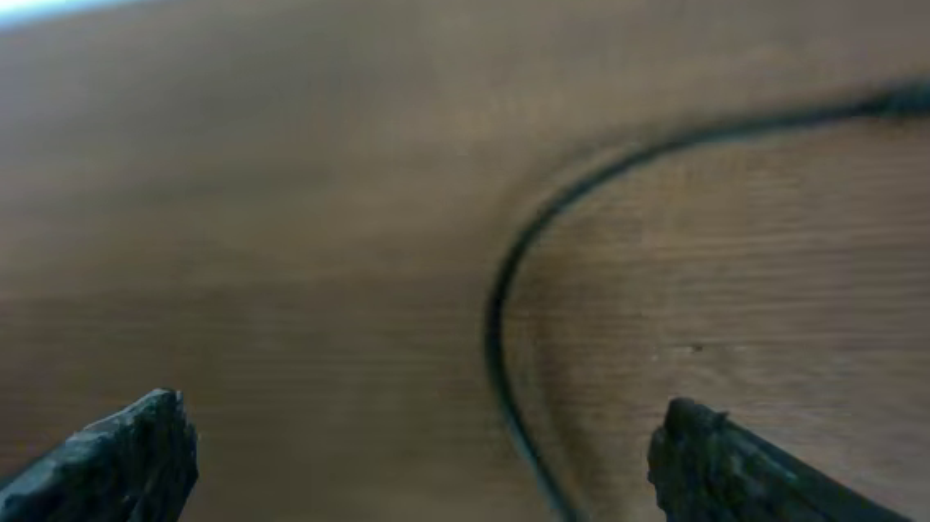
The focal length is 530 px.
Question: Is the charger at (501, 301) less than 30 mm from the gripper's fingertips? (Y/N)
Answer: N.

